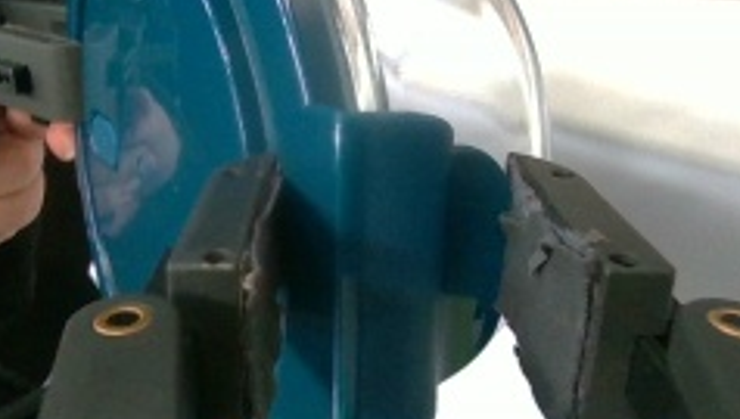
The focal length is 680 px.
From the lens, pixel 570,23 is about 14 in away.
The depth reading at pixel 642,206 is 12 in.
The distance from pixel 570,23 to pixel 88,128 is 10 in.
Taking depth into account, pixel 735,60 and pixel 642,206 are 3 in apart.
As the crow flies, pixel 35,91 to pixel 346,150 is 6 in.
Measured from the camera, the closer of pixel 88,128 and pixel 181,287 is pixel 181,287.
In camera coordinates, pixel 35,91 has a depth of 8 in.
